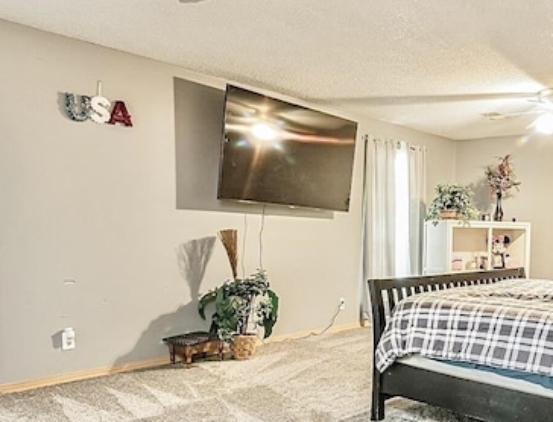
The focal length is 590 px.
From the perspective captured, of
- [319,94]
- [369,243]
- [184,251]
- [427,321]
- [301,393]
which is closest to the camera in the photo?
[427,321]

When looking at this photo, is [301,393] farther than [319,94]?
No

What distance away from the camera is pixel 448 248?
6650 millimetres

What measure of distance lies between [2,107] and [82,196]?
2.55 feet

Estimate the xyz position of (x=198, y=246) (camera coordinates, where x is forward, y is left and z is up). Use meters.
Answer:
(4.75, 0.64, -0.29)

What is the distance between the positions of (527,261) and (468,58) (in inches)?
141

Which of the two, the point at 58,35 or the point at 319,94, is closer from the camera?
the point at 58,35

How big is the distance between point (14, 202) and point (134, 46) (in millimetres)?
1344

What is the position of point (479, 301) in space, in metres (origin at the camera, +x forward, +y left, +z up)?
(3.19, -1.06, -0.47)

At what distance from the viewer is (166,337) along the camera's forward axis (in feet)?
14.7

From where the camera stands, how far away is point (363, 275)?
21.2 feet

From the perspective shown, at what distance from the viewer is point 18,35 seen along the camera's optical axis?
11.9ft

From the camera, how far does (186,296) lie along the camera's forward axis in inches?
183

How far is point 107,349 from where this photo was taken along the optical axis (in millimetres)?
4089

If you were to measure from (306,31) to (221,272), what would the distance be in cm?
216

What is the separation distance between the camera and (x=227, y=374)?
413cm

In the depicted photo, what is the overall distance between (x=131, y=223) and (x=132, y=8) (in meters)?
1.58

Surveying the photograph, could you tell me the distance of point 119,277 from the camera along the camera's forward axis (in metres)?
4.16

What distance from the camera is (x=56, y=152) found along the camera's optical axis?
3805 millimetres

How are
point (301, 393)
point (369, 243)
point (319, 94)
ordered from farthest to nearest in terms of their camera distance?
point (369, 243)
point (319, 94)
point (301, 393)

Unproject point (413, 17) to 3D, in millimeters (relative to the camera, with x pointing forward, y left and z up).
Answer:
(3401, -780, 1107)

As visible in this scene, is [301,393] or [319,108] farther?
[319,108]

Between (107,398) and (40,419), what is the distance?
0.47m
